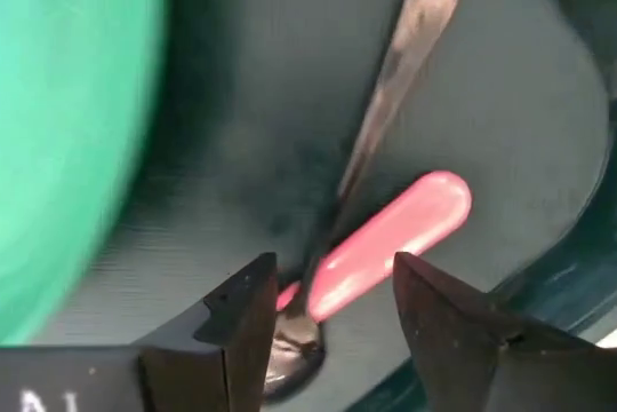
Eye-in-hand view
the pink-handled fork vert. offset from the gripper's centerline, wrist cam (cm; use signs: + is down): -0.4
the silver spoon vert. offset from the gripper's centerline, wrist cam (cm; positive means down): -5.4
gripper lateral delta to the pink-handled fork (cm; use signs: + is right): 1.7
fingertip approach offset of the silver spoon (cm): 2.8
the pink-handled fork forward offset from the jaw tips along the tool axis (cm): 1.5
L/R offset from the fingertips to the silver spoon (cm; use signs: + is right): 1.6
